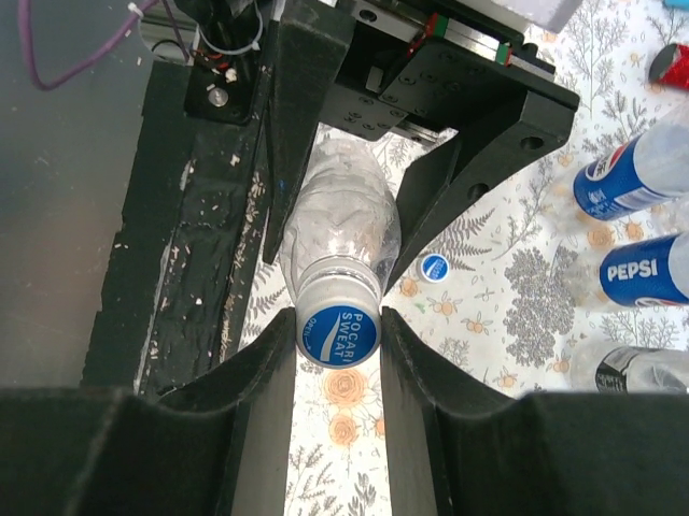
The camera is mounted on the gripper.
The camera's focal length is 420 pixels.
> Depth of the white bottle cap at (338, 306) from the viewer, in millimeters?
Roughly 136 mm from the viewpoint.
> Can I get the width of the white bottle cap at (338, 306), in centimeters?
Looks like 2.7 cm.
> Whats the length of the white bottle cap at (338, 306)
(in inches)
1.5 in end to end.
